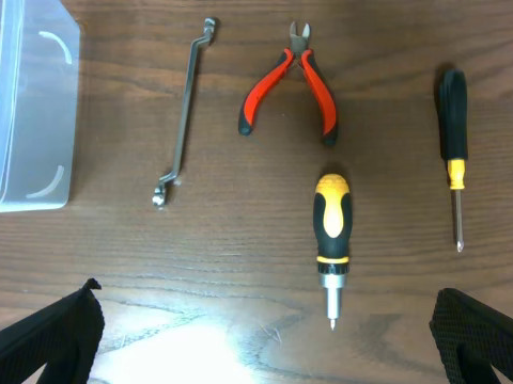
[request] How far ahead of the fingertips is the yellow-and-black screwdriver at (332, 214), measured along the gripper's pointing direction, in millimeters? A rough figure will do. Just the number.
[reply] 154
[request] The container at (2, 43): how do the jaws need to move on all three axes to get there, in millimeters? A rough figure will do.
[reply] 150 left, then 66 up, then 140 forward
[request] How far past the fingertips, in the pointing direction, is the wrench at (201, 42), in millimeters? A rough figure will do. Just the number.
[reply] 251
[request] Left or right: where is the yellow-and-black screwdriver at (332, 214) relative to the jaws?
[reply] right
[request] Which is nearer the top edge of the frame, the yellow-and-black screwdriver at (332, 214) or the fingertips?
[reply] the yellow-and-black screwdriver at (332, 214)
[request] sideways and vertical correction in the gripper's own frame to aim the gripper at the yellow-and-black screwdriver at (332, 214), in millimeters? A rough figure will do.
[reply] 50 right, then 52 down
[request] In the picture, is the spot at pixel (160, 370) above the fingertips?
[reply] no
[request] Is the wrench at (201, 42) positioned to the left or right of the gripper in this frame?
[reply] left
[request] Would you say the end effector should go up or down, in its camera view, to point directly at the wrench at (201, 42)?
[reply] up
